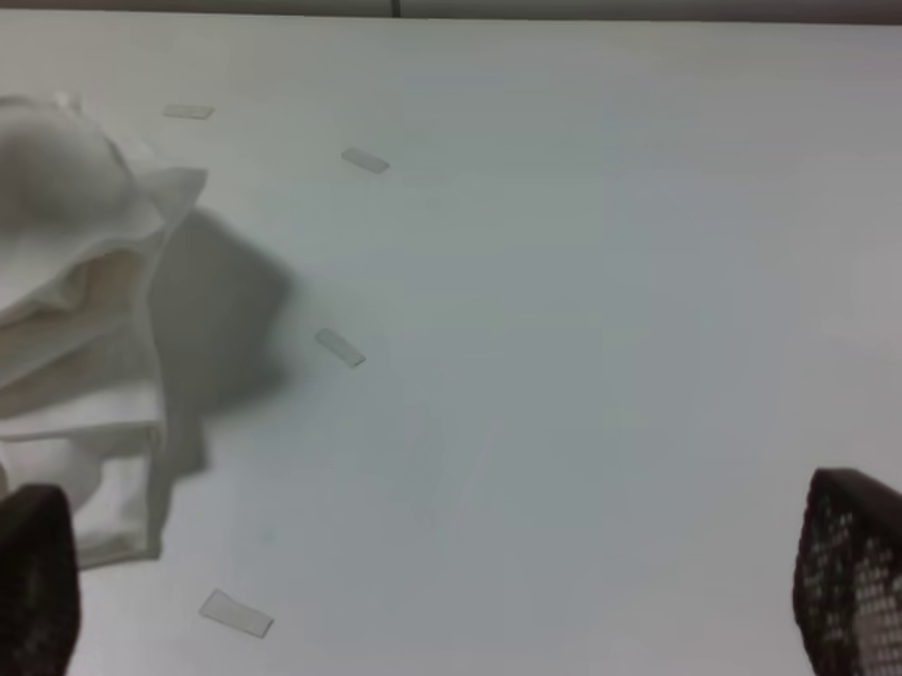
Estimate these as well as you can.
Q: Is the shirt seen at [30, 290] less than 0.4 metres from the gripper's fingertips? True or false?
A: True
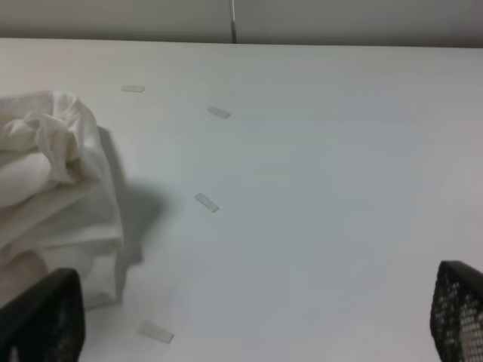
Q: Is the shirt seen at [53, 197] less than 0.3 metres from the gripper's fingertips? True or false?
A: True
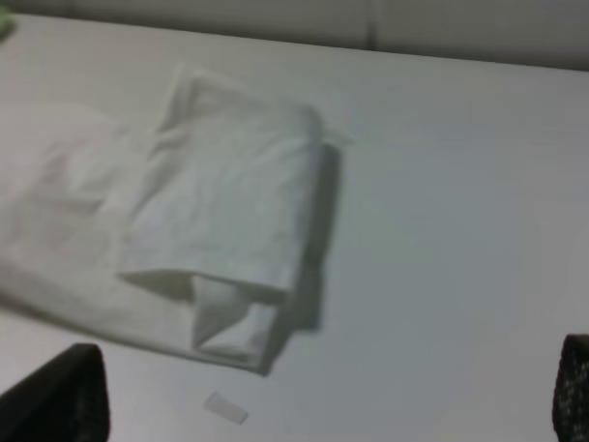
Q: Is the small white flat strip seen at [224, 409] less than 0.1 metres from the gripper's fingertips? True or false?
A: False
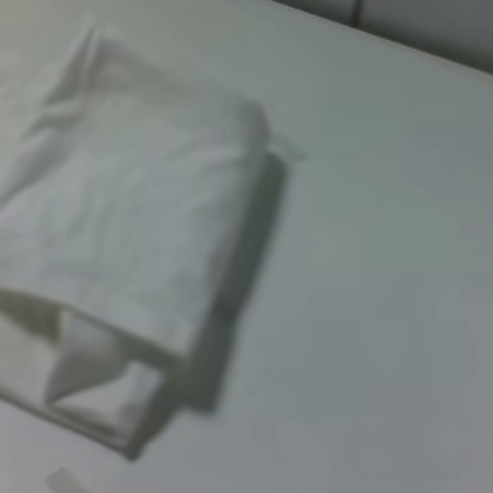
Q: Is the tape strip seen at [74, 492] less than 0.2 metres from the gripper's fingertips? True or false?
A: False
